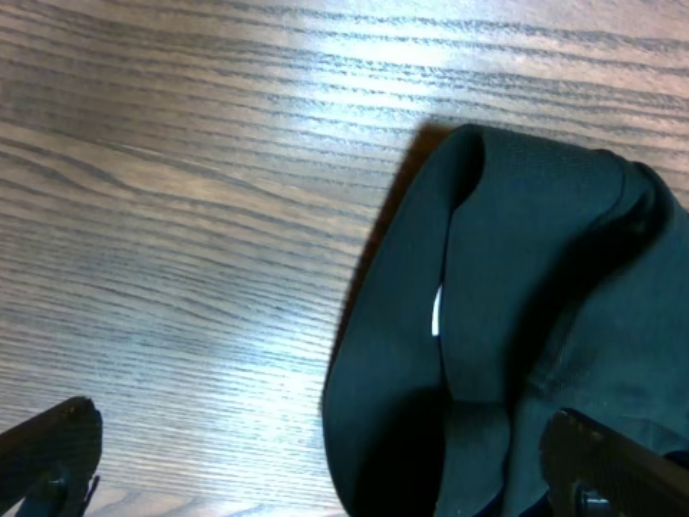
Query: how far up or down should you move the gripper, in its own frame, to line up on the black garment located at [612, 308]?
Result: Go 29 millimeters down.
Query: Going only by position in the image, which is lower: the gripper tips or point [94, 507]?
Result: Point [94, 507] is lower in the image.
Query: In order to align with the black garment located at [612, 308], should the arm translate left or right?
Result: The answer is right.
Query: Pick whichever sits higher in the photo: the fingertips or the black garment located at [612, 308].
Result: In the photo, the black garment located at [612, 308] appears higher than the fingertips.
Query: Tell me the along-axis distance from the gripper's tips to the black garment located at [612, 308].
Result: Roughly 92 millimeters ahead of the tips.
